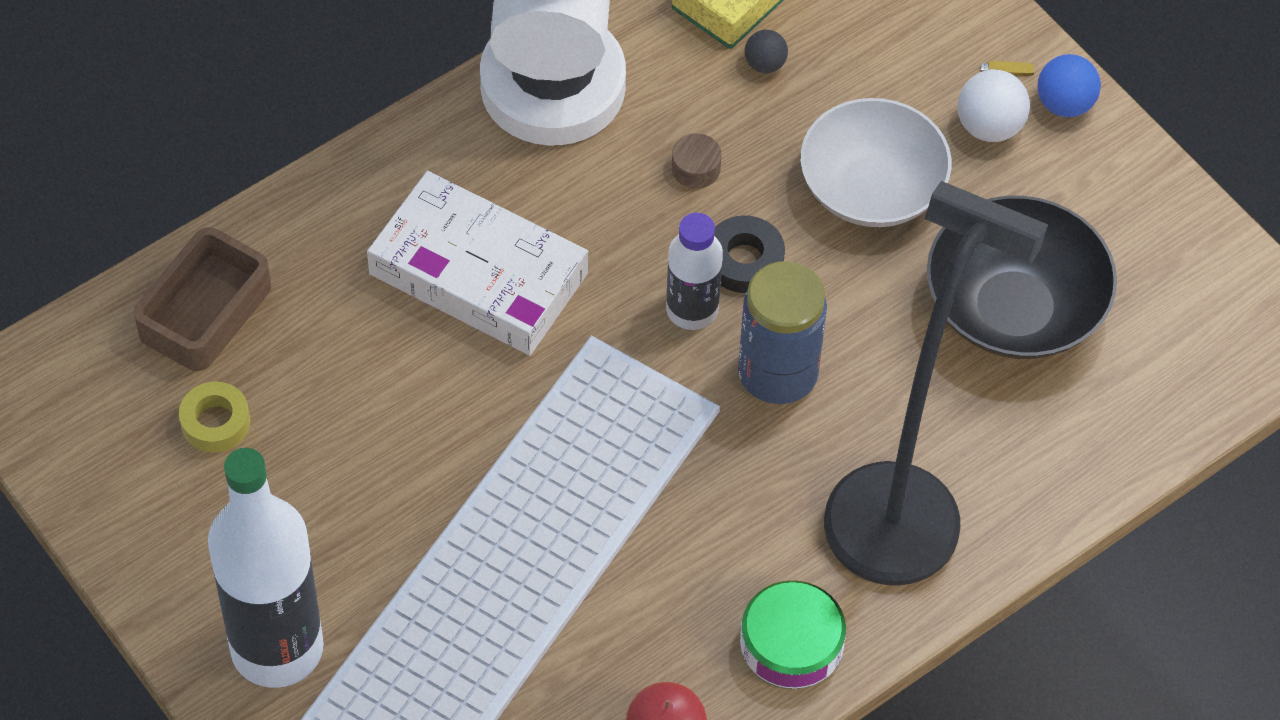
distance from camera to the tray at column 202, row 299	9.2 ft
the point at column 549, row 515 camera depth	8.8 ft
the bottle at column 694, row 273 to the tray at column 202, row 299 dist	1.4 ft
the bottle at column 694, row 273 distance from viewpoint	8.9 ft
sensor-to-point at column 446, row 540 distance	8.7 ft
